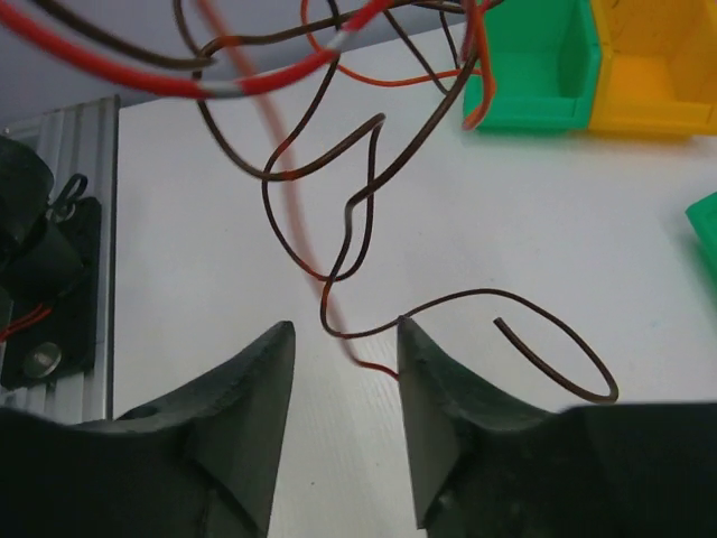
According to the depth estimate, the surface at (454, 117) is 49 cm from the camera.
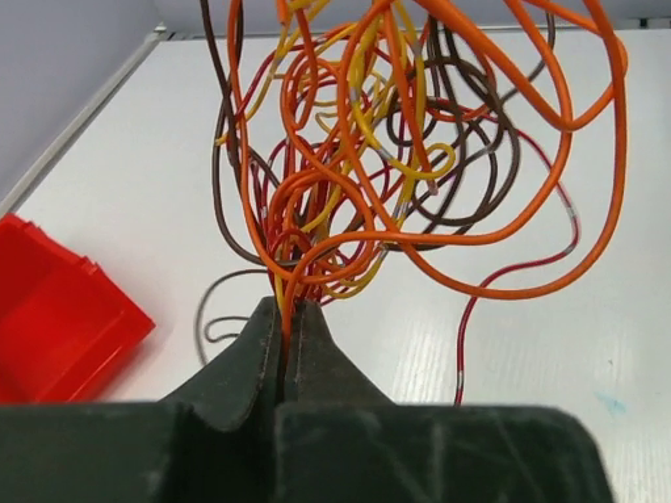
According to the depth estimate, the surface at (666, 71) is 52 cm from the camera.
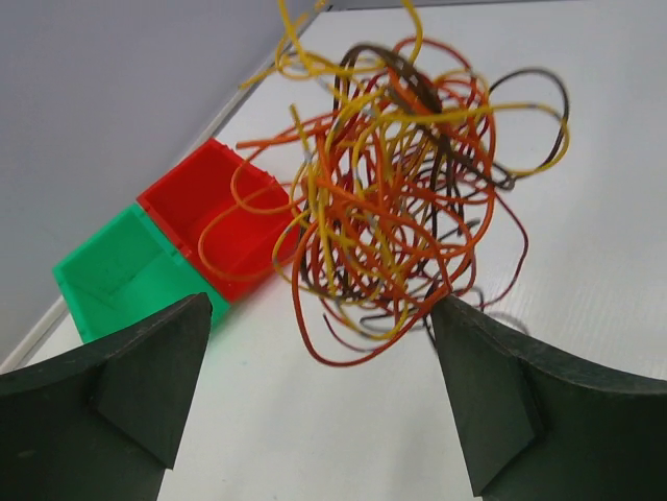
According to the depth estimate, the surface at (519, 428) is 8 cm from the camera.
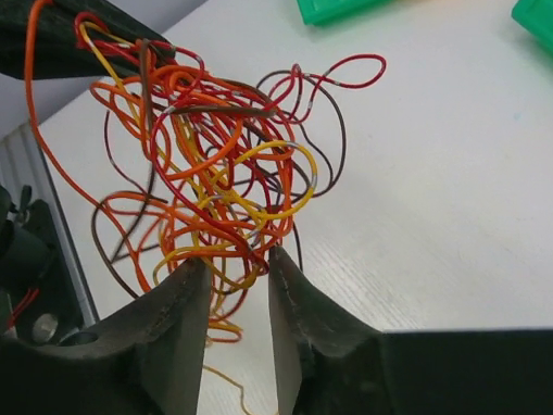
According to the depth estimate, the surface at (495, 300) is 31 cm from the camera.
